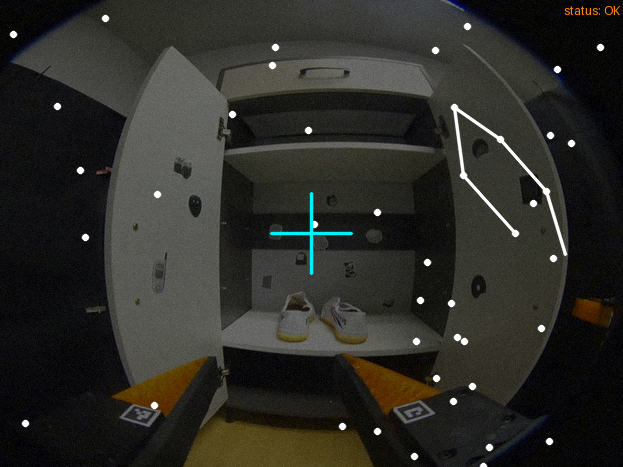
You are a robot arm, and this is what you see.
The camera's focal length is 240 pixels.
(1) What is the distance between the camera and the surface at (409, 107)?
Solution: about 49.5 centimeters
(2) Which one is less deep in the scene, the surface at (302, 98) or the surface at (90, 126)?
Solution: the surface at (302, 98)
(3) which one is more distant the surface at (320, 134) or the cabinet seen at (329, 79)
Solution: the surface at (320, 134)
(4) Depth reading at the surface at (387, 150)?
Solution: about 47.3 centimeters
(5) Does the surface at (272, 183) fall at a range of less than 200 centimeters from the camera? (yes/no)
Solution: yes
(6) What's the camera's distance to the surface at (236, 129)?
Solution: about 54.1 centimeters
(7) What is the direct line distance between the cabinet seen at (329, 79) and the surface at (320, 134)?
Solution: about 27.1 centimeters
